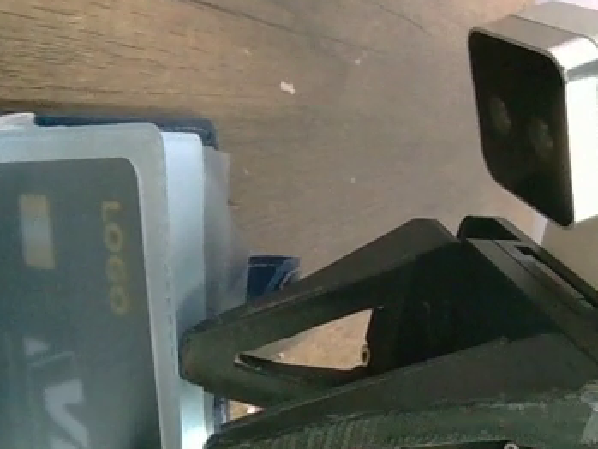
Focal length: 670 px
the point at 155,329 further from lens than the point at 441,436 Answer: No.
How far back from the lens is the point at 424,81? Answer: 35.3cm.
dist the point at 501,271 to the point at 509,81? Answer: 4.7cm.
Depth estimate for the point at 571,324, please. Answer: 14.4cm.
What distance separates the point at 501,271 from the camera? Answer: 16.6cm.
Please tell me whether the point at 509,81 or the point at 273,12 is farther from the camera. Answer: The point at 273,12.
